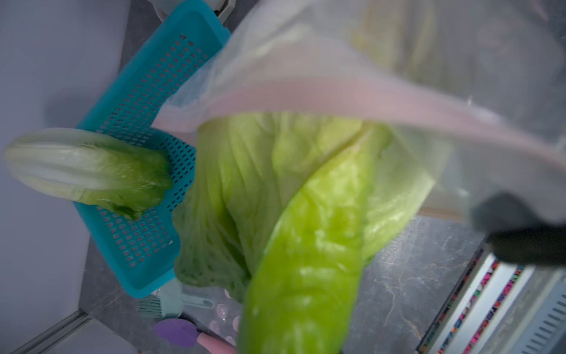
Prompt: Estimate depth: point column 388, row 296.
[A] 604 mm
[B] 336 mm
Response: B

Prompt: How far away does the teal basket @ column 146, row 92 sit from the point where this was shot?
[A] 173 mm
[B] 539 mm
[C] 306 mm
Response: C

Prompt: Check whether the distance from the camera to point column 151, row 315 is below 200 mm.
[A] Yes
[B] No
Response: B

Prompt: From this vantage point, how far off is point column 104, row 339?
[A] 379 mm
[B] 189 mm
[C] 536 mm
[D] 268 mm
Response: C

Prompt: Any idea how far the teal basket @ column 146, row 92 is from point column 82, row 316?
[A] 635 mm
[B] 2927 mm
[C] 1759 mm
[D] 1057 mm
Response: A

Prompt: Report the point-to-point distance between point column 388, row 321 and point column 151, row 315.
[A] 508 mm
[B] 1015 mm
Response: A

